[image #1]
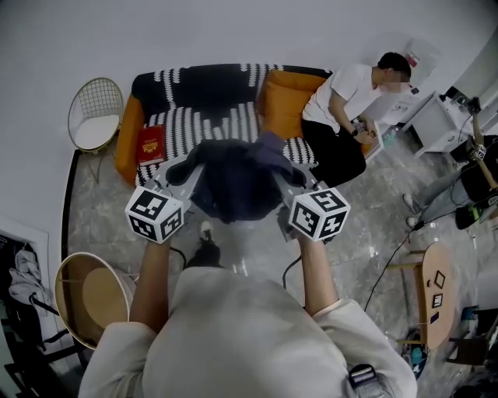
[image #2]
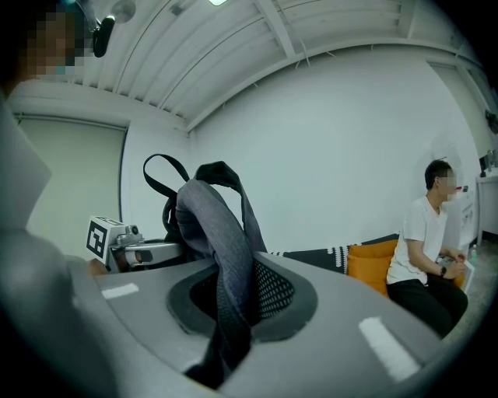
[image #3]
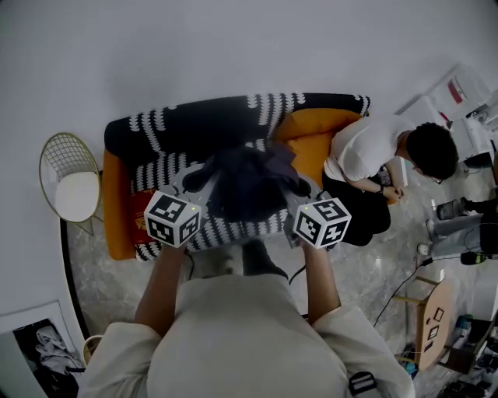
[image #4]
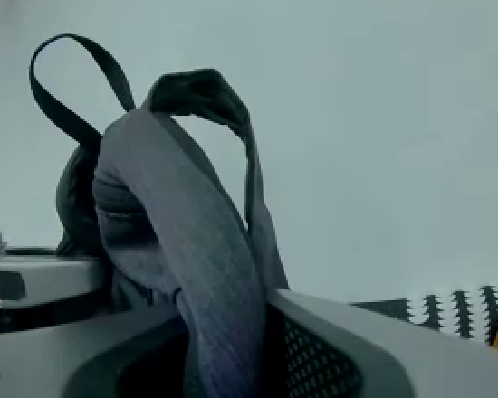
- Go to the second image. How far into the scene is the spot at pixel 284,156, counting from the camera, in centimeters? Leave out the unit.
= 131
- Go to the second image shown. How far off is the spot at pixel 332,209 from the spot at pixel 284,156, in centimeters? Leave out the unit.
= 79
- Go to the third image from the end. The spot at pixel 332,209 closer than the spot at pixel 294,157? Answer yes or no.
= yes
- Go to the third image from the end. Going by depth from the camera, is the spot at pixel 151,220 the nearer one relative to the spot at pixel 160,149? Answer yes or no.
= yes
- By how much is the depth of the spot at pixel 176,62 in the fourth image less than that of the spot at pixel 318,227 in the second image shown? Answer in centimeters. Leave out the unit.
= 34
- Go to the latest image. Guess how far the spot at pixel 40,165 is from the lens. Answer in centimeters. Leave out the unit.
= 119
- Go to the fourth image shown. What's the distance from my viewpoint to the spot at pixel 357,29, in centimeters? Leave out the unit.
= 56
